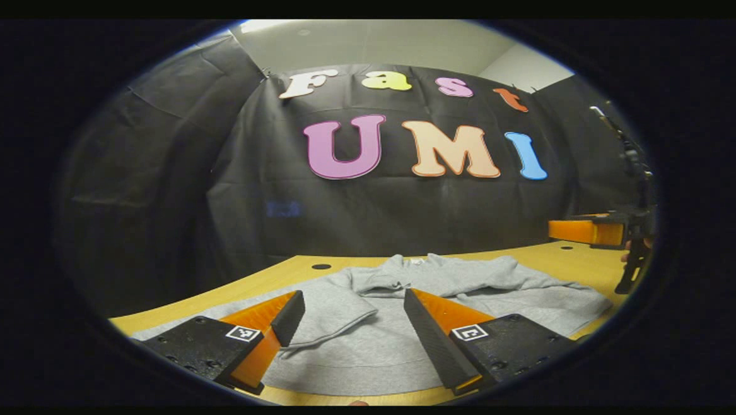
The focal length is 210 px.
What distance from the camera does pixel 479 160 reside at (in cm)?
64.4

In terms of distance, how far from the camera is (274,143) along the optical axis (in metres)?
0.658

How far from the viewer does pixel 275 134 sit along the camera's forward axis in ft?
2.168

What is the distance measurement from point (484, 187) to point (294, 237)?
699mm

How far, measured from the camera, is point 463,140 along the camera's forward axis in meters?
0.656

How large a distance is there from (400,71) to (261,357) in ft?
3.436

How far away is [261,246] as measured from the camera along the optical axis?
0.621m

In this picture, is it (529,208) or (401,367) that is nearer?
(401,367)

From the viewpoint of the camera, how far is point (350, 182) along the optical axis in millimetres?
644

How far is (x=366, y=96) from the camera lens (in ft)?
2.227

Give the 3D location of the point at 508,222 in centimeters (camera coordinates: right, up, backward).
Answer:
(51.3, -5.2, -60.3)

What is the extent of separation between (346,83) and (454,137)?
499 mm

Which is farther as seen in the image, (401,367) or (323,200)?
(323,200)

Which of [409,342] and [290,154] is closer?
[409,342]

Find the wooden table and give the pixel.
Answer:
(559, 253)

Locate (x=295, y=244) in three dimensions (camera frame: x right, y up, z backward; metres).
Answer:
(-0.245, -0.140, -0.640)

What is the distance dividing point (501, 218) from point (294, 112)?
0.890 meters

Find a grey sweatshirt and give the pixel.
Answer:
(364, 352)

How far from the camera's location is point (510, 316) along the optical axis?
0.069 meters
